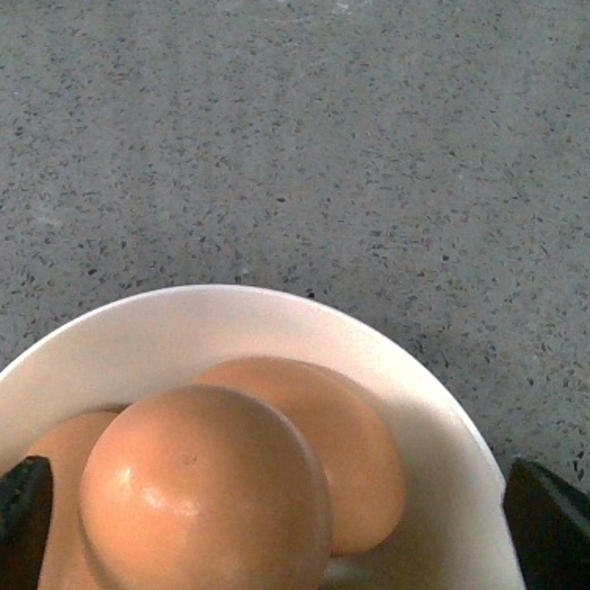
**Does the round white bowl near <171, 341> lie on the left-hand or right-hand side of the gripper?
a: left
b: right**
a

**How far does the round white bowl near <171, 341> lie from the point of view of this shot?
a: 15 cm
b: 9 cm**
a

